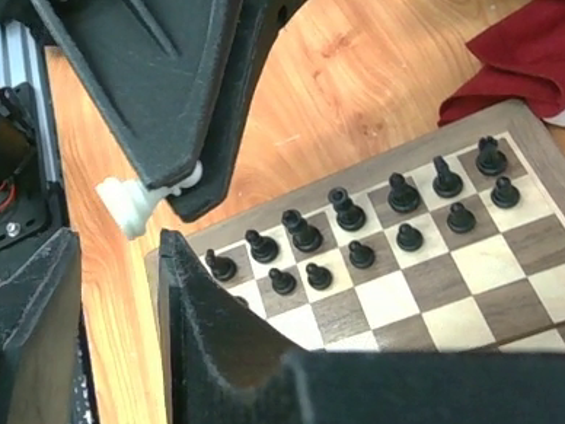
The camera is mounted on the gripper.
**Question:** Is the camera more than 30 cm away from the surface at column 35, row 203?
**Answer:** Yes

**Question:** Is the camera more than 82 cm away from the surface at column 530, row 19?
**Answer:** No

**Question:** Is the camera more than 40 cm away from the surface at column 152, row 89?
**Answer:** No

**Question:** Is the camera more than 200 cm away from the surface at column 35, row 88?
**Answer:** No

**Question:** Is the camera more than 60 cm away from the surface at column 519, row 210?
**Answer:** No

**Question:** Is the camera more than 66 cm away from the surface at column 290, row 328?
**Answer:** No

